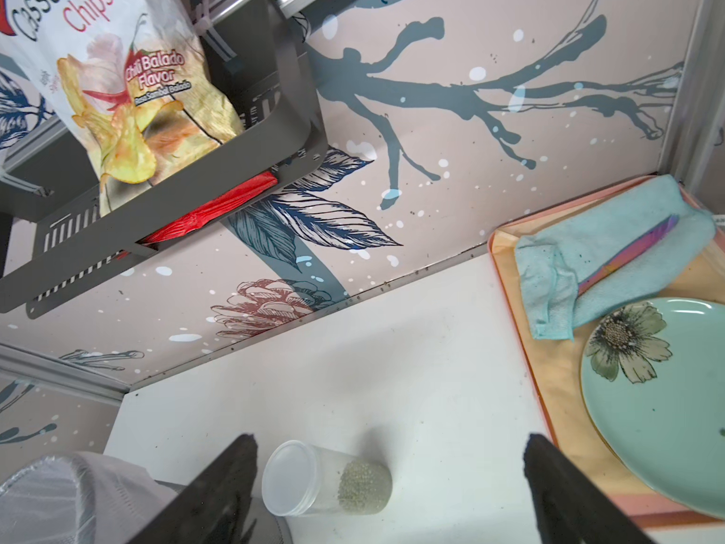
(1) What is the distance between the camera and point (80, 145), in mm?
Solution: Estimated at 348 millimeters.
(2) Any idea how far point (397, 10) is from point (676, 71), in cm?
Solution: 35.4 centimeters or so.
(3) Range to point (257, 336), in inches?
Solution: Approximately 27.9 inches.
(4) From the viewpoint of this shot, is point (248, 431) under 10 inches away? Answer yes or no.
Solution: no
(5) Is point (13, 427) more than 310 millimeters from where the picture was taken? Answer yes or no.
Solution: yes
